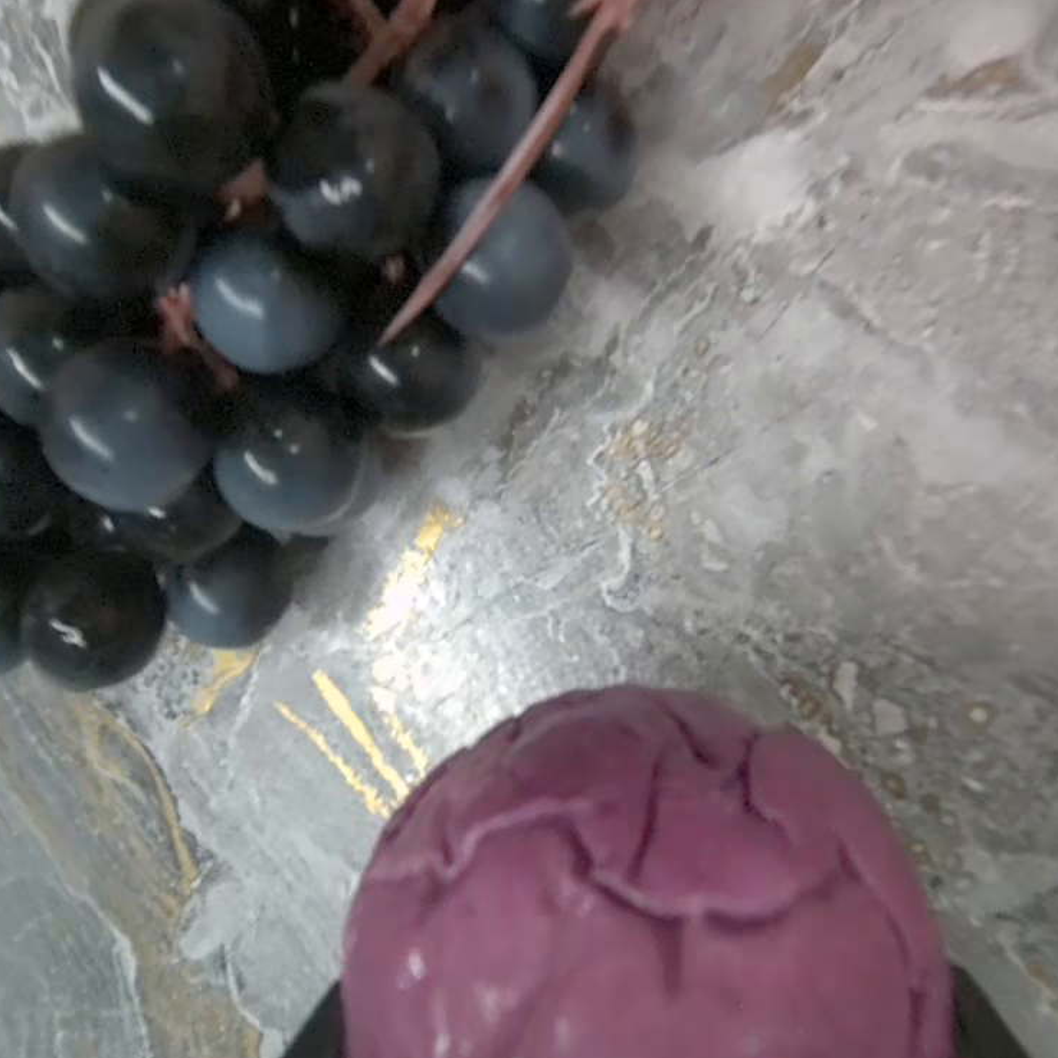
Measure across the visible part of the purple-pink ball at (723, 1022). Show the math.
Physical span ≈ 4.8 cm
Edges: (344, 1022), (952, 1022)
Span in pixels = 952 − 344 = 608 px
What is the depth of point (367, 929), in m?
0.08
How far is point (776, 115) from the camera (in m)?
0.14
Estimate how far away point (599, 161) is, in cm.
12.6
